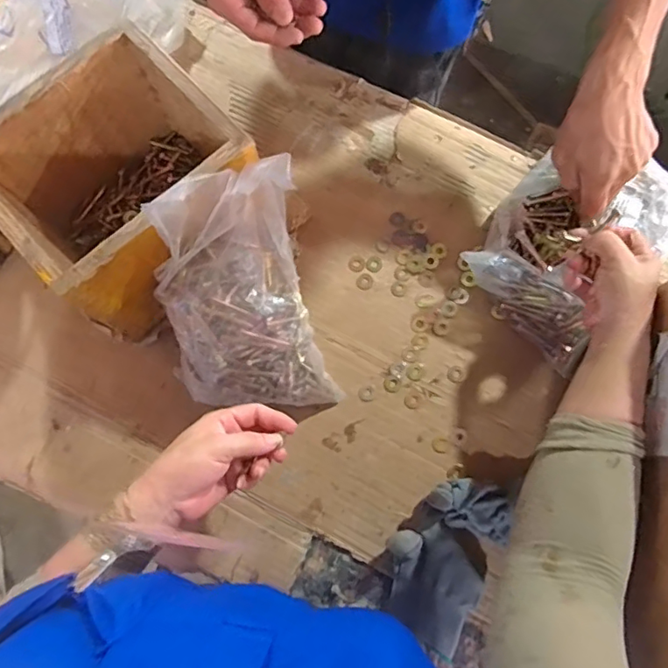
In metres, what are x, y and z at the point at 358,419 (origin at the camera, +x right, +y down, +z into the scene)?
(0.028, 0.095, 0.583)

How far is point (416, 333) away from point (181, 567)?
35.8 cm

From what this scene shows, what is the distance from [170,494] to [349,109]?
506 millimetres

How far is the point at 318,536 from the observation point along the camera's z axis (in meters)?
0.557

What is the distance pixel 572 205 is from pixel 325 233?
0.290 m

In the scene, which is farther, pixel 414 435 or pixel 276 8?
pixel 414 435

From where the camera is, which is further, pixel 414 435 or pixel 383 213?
pixel 383 213

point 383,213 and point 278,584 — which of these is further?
point 383,213

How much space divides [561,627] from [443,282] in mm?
391

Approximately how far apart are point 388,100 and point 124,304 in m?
0.416

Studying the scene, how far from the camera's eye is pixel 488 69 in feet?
5.393

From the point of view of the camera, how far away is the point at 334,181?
0.644 metres

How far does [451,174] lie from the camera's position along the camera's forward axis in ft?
2.124

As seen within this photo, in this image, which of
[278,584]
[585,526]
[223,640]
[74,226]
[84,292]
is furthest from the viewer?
[74,226]

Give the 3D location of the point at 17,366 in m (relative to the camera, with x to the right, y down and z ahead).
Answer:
(-0.358, 0.037, 0.604)

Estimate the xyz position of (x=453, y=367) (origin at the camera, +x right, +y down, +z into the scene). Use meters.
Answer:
(0.136, 0.038, 0.593)

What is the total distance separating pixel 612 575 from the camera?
1.126 ft

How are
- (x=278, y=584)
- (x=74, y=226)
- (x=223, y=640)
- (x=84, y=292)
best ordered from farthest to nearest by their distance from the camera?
1. (x=74, y=226)
2. (x=278, y=584)
3. (x=84, y=292)
4. (x=223, y=640)

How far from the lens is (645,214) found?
0.572 metres

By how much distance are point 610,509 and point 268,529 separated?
336 millimetres

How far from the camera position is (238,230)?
47.6 cm

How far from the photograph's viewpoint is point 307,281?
0.615 meters

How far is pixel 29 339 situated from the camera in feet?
1.990
